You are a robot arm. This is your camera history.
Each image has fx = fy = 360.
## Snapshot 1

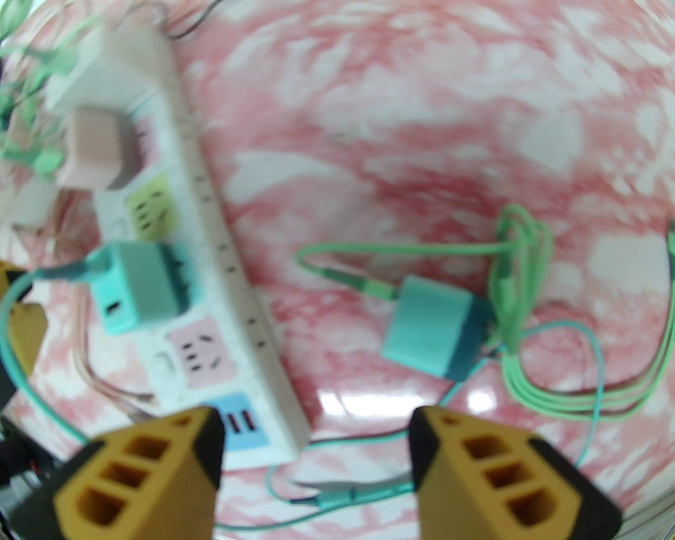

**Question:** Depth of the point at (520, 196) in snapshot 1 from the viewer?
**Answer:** 15.8 cm

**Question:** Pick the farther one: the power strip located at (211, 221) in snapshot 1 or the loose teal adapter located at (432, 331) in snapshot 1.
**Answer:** the power strip

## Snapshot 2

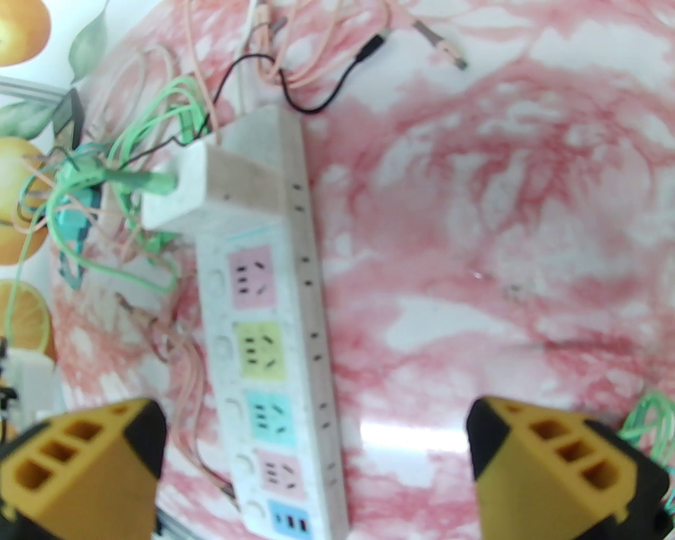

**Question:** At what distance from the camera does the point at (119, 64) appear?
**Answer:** 40.5 cm

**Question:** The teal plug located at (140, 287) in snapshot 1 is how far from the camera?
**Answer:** 14.2 cm

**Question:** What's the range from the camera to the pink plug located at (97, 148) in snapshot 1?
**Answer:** 15.2 cm

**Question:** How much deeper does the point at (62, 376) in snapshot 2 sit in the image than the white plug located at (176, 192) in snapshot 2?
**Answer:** 37.7 cm

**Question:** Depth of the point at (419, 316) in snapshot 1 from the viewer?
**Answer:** 14.9 cm

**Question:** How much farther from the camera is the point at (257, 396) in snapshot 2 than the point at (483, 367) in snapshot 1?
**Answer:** 3.1 cm

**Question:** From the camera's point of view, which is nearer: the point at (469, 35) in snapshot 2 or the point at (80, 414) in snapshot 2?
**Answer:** the point at (80, 414) in snapshot 2

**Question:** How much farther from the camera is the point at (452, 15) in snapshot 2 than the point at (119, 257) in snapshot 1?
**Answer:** 2.6 cm

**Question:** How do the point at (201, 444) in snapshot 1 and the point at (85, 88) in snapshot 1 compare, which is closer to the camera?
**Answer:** the point at (201, 444) in snapshot 1

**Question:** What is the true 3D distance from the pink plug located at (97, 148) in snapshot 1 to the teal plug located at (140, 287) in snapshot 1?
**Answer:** 8.1 cm

